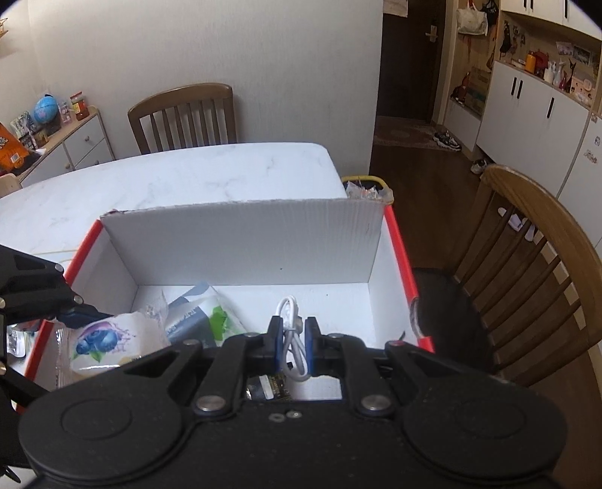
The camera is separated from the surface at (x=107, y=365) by 4.8 in.
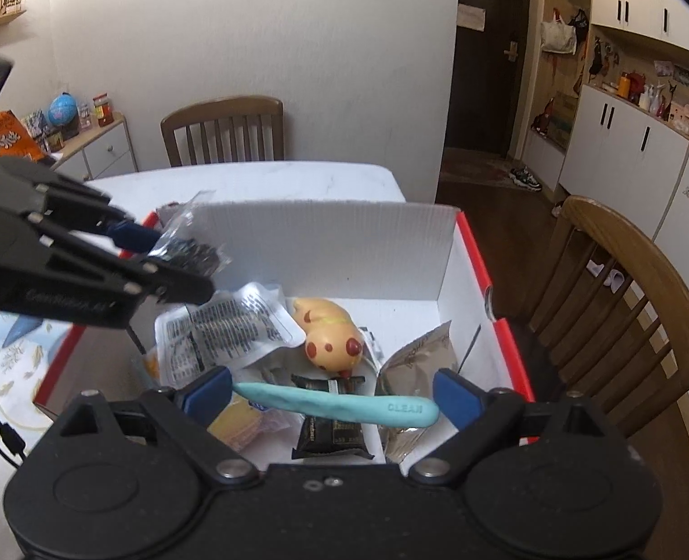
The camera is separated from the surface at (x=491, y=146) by 106.4 in.
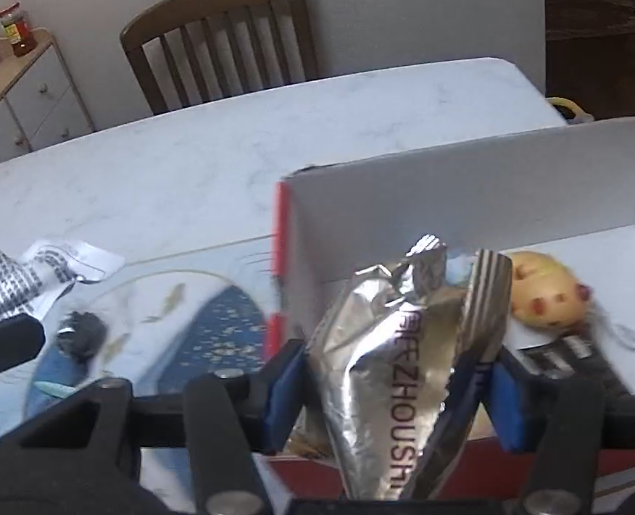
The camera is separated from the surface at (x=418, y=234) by 16.0 in.
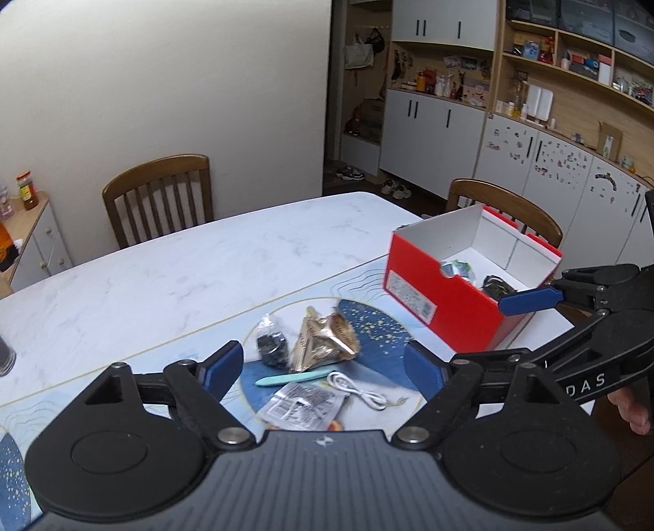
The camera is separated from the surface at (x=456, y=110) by 74.9 in.
